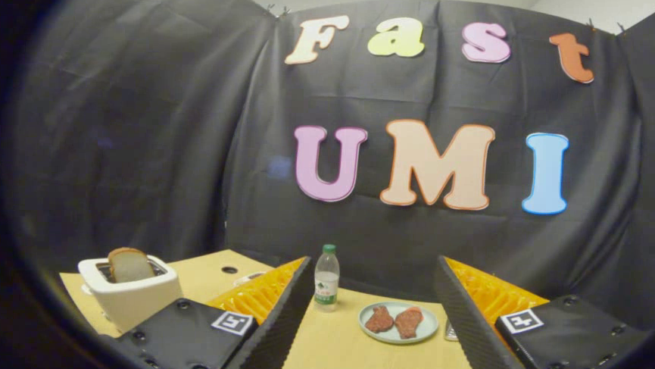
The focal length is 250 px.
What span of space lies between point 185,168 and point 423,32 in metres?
1.162

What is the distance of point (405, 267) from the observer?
0.777 m

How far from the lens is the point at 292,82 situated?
1001 mm

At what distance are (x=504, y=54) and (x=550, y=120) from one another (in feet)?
1.173

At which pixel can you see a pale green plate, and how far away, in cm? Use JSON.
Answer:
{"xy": [397, 323], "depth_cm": 52.1}

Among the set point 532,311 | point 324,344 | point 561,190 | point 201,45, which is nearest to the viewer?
point 532,311

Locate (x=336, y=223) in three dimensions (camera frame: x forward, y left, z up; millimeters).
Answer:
(885, -29, -162)

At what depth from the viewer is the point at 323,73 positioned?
94.3 cm

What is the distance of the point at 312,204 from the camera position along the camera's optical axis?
0.926 m

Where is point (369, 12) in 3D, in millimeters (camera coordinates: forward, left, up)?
(894, -142, 927)

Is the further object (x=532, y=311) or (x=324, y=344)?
(x=324, y=344)

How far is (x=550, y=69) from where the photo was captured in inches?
21.83

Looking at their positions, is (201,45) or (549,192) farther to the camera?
(201,45)

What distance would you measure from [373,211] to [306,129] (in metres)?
0.442

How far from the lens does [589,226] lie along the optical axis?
1.594ft

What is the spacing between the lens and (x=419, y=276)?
755 millimetres

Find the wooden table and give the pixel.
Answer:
(346,360)

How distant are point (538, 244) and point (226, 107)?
1360mm

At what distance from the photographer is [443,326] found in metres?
0.503

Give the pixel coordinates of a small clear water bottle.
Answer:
[326,278]

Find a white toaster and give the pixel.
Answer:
[130,295]
